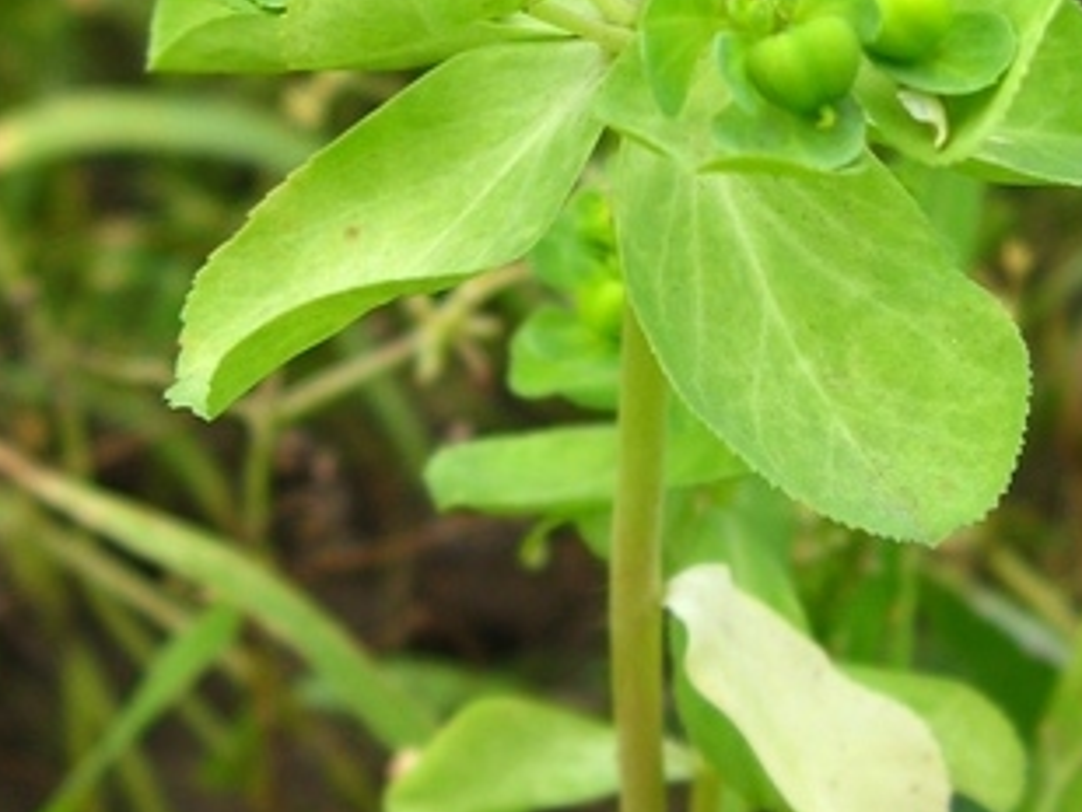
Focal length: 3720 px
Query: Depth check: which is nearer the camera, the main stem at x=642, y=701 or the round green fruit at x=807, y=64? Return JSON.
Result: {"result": "round green fruit"}
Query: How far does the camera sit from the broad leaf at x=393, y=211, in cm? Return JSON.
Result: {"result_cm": 13.3}
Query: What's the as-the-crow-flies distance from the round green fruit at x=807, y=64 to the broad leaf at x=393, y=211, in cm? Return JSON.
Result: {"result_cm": 1.7}
